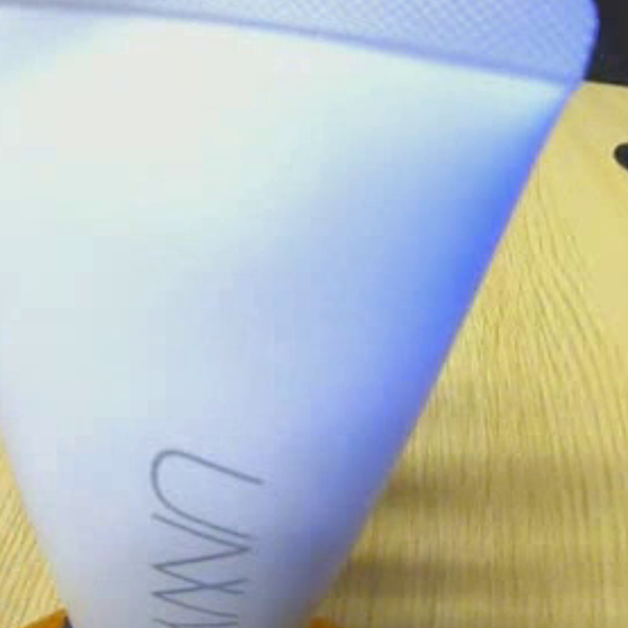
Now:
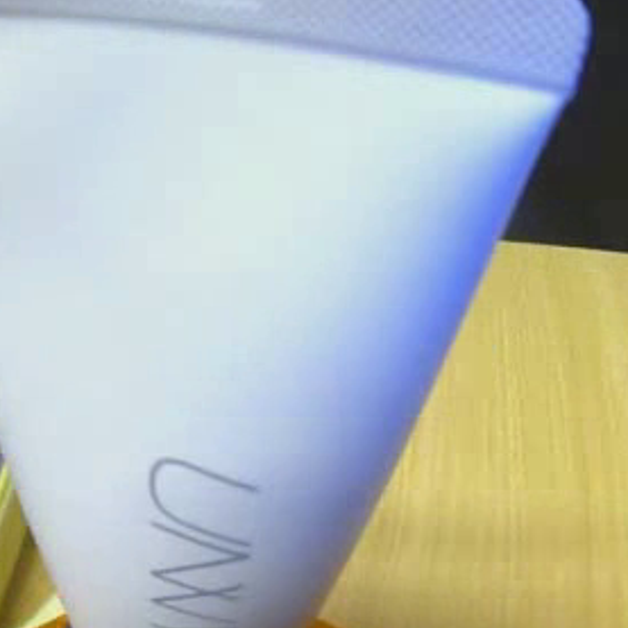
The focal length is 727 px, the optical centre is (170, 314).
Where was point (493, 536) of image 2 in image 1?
hidden
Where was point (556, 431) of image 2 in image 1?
hidden
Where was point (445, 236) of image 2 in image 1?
on the gripper
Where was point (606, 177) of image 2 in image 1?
out of view
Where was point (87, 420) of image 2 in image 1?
on the gripper
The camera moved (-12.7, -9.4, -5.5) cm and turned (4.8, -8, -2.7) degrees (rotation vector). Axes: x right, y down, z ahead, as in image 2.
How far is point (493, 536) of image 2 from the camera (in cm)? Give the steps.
Match in image 1: hidden, so can't triangulate
Depth ≈ 33.2 cm
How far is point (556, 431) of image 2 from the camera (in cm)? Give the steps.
Match in image 1: hidden, so can't triangulate
Depth ≈ 38.2 cm
